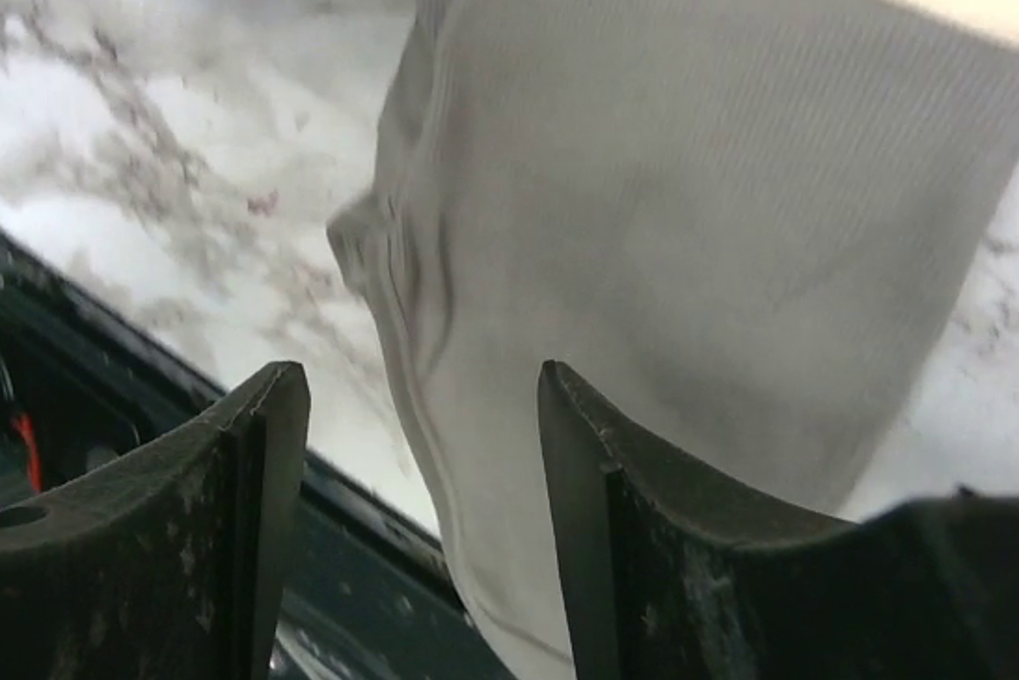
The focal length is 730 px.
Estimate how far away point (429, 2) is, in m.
0.204
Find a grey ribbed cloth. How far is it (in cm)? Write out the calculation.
Location: (695, 170)
Edge pixels: (358, 201), (888, 426)
Size in the image = √((888 - 358)² + (426 - 201)²) = 576 px
Real size ≈ 15.7 cm
Depth = focal length × real size / size in the image = 730 × 15.7 / 576 = 19.9 cm
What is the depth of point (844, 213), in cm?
16.8
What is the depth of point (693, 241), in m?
0.185
